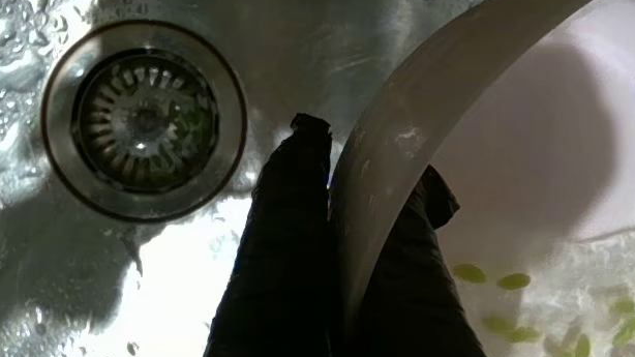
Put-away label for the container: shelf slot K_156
Input: How far from the camera would you say the drain seen at (144,120) is, in millimeters? Leave out the unit.
Output: 411
Input: How far apart are the drain seen at (144,120) and the spot at (20,0) in real space, point to point, in millimeters? Leave out the unit.
Output: 99
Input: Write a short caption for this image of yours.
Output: A black gripper holds a pale container by its rim in a metal sink.
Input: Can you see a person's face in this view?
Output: No, there is no face in view.
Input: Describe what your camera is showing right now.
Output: Your two black gripper fingers are pinching the rim of a pale container with some small green pieces in it, above a wet metal sink with a round strainer drain.
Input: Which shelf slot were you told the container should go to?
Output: Shelf slot K_156
